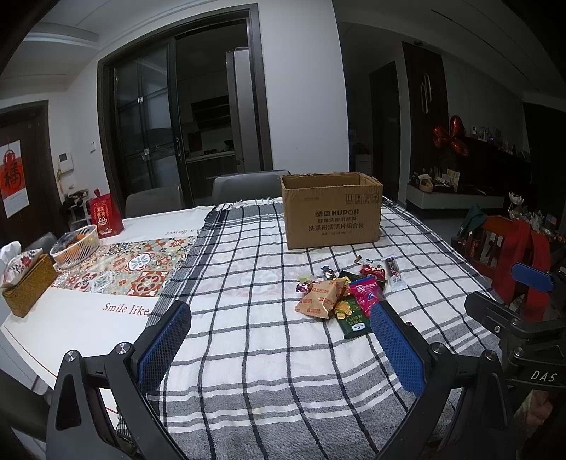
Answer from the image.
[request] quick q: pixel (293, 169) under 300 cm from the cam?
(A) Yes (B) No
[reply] A
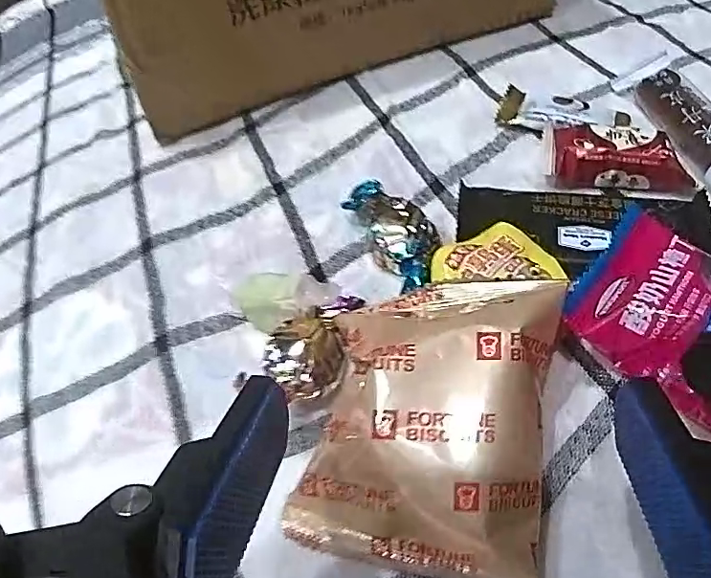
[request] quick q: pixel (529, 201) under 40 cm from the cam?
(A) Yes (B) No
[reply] A
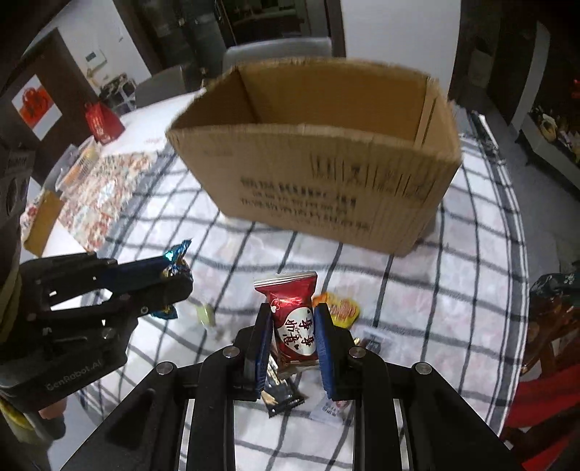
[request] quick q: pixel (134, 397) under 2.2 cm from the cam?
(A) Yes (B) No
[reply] B
